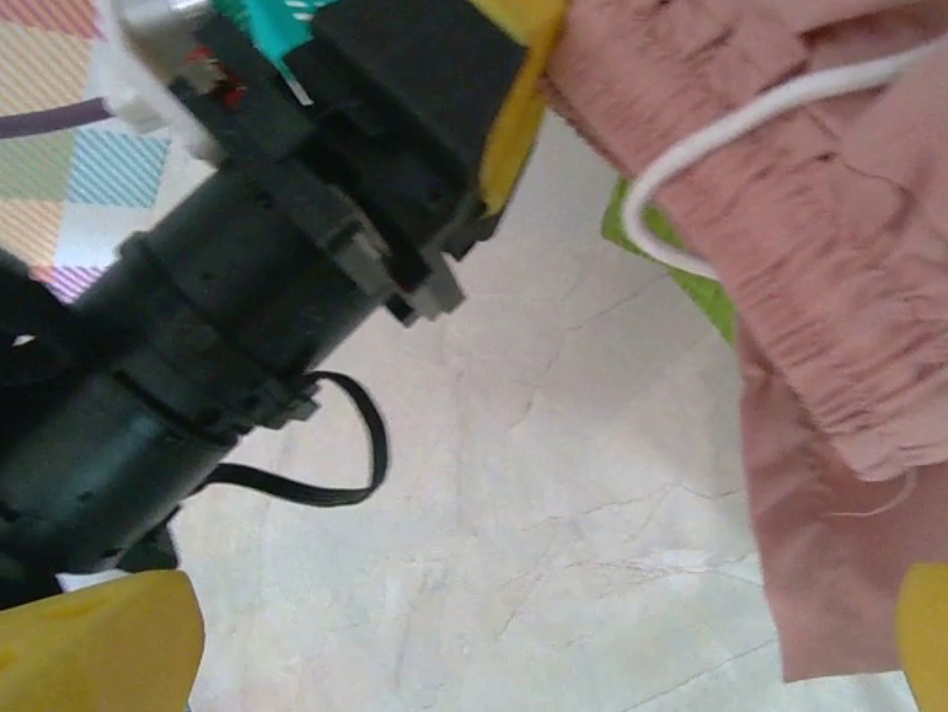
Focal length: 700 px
- Before approaching the pink waistband seen at column 808, row 213, how far must I move horizontally and vertically to be lined up in inches?
- You'd go 2.3 in right and 1.2 in up.
- What's the forward offset of the pink waistband seen at column 808, row 213 from the fingertips along the tool axis in inches?
- That'd be 3.1 in.
